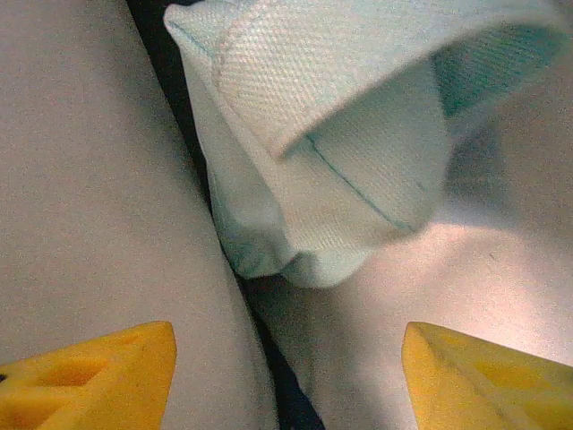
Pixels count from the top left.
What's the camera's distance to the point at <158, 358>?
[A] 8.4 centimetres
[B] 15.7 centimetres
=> A
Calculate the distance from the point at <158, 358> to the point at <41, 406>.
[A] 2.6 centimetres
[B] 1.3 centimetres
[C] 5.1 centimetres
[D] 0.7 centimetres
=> A
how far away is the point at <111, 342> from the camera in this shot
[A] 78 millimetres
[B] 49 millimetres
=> A
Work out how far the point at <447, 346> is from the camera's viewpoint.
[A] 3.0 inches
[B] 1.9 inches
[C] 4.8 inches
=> A
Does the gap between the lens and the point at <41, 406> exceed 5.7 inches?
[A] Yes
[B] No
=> B
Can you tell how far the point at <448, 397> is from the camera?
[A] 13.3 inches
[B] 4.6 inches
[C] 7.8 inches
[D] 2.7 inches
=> D
